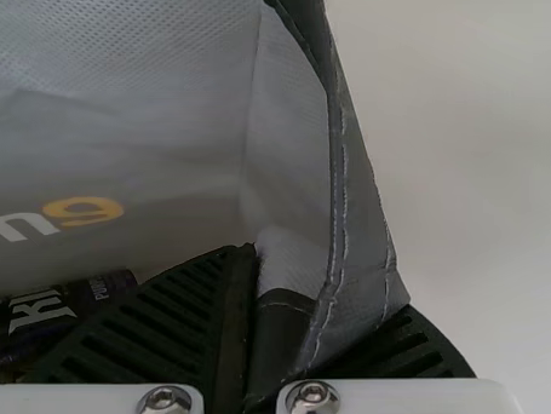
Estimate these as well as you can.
Along the viewing direction, how far away is point (469, 385)? A rough figure will do.
Answer: Measured from the camera, point (469, 385) is 7 centimeters away.
is the camera less than 5 centimeters away from point (177, 390)
Yes or no?
Answer: No.
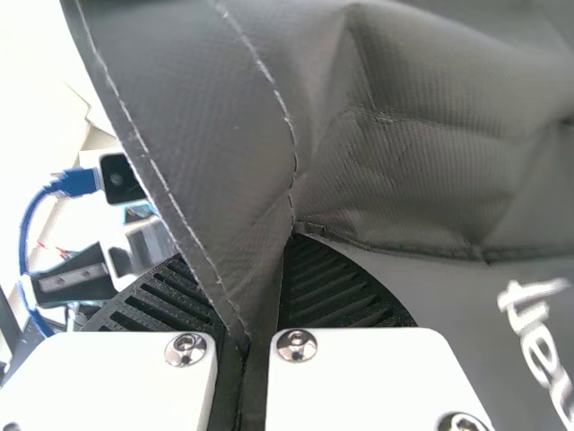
Along the viewing direction, how far away is point (13, 110)? A rough figure will do.
Answer: Measured from the camera, point (13, 110) is 250 centimeters away.
is the camera less than 100 centimeters away from point (13, 123)
Yes or no?
Answer: No.
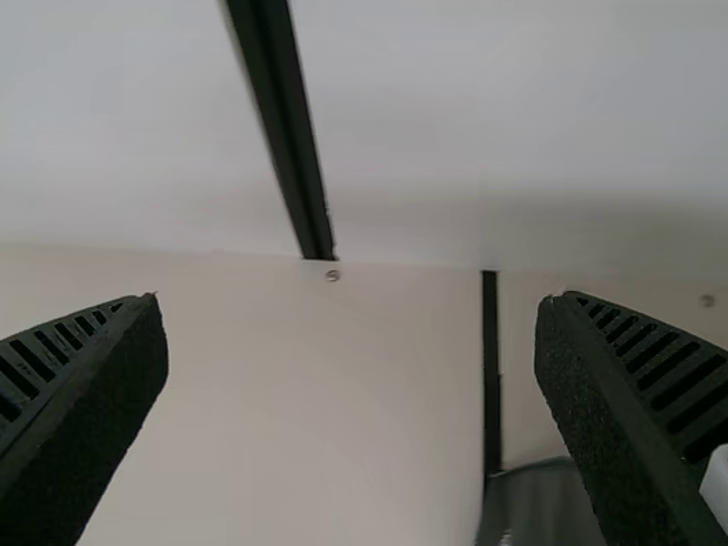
Along the viewing direction, how far away is point (709, 146)? A rough figure will do.
Answer: Measured from the camera, point (709, 146) is 39 centimeters away.
is the camera less than 70 centimeters away from point (710, 117)
Yes or no?
Answer: Yes.
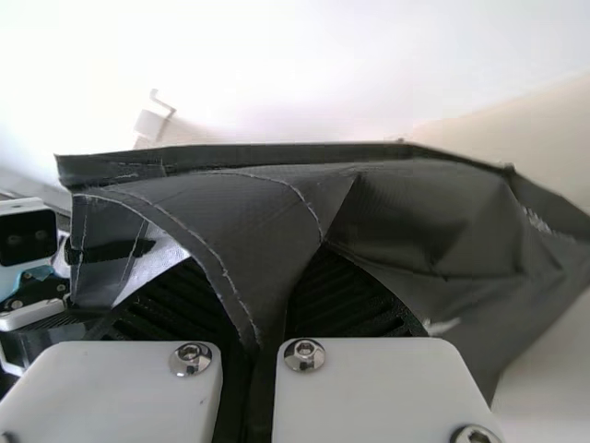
Along the viewing direction, how far away is point (562, 24)? A rough figure will do.
Answer: Measured from the camera, point (562, 24) is 40 centimeters away.
is the camera less than 70 centimeters away from point (571, 59)
Yes or no?
Answer: Yes.
